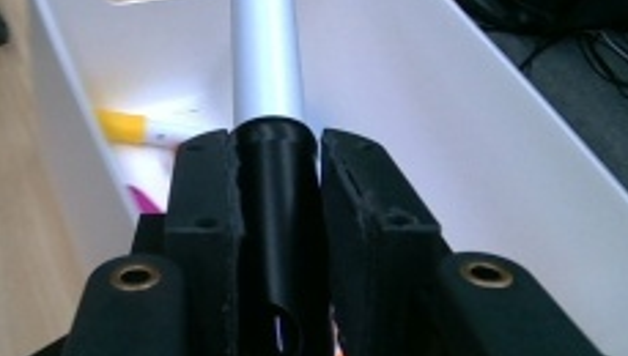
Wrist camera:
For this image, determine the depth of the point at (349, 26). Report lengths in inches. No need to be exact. Roughly 13 inches.
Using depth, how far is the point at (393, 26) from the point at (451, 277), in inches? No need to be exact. It comes to 10 inches.
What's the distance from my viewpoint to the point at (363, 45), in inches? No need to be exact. That's 13 inches.
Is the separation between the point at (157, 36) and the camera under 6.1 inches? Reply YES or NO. NO
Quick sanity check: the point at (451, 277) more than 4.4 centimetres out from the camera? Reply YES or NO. YES
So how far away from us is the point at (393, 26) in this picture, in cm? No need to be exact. The camera is 32 centimetres from the point at (393, 26).
